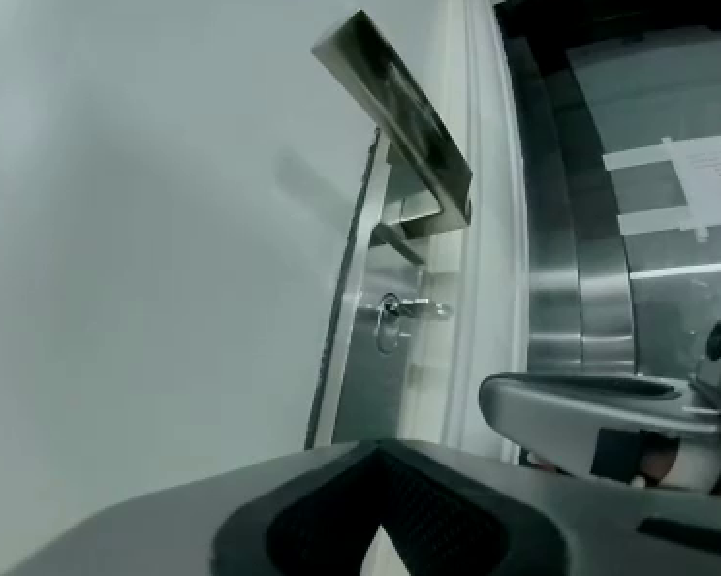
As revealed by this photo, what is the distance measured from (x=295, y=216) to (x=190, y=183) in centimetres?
5.5

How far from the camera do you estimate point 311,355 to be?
0.493ft

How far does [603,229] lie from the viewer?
0.479 meters

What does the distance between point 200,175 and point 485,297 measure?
0.732ft

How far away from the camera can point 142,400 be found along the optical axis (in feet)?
0.293

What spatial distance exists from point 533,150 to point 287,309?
65.6cm

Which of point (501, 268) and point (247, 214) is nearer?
point (247, 214)

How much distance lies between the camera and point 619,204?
1.605ft

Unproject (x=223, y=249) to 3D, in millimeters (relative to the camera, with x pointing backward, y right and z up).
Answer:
(-120, -59, 17)

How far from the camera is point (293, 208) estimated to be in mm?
150

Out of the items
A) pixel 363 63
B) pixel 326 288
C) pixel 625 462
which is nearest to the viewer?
pixel 625 462

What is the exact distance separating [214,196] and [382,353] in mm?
124

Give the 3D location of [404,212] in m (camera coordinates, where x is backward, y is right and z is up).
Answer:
(-0.190, 0.029, 0.050)

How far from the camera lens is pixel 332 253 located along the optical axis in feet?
0.551

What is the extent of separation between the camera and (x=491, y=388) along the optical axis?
119 millimetres

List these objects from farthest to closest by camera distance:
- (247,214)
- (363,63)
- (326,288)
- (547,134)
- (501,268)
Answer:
1. (547,134)
2. (501,268)
3. (326,288)
4. (247,214)
5. (363,63)

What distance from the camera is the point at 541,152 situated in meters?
0.540

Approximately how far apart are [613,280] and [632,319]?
81 millimetres

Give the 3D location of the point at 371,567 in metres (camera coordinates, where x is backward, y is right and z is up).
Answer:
(-0.155, 0.005, -0.193)

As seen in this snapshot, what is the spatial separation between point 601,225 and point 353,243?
0.588m

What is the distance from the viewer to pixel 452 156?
13.9cm

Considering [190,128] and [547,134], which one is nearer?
[190,128]
